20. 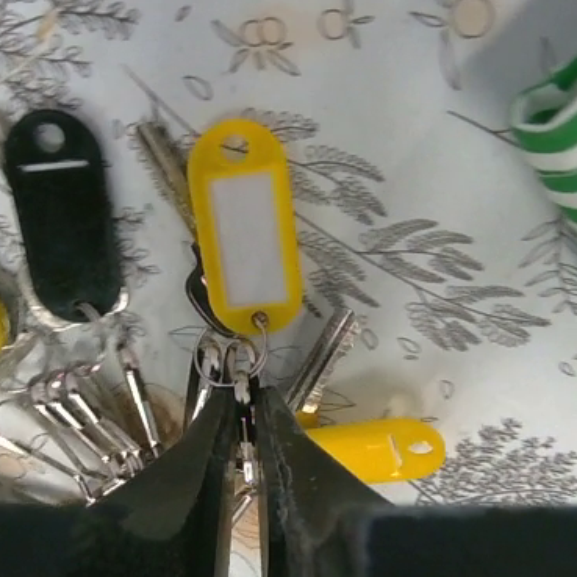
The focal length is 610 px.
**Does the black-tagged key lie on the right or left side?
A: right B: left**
B

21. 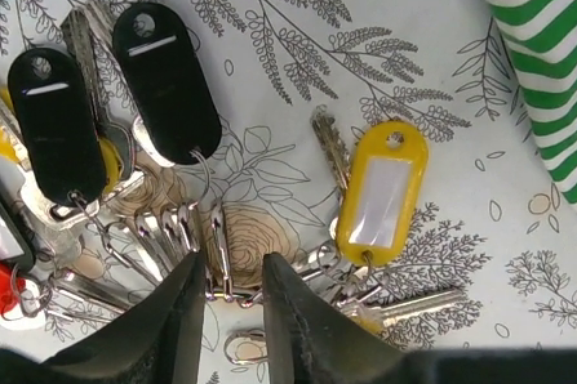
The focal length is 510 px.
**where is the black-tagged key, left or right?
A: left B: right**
A

